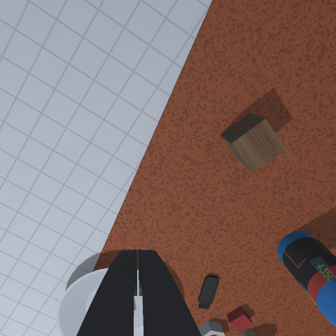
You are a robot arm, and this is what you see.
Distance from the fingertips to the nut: 13.2 inches.
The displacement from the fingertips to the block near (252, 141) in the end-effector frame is 4.5 inches to the right, 0.6 inches up and 6.9 inches forward.
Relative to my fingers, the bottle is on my right.
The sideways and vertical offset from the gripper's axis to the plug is 3.7 inches to the right and 7.5 inches down.
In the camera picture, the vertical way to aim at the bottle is down.
